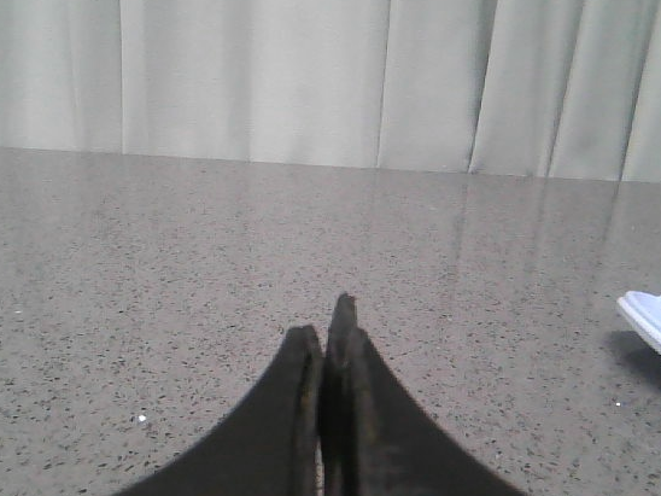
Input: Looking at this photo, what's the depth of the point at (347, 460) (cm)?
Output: ~8.5 cm
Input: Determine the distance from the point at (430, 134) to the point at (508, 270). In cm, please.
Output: ~32.9 cm
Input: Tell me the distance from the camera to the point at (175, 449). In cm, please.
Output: ~24.5 cm
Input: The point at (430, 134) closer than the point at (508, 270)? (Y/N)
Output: N
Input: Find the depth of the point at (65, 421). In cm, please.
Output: ~25.8 cm
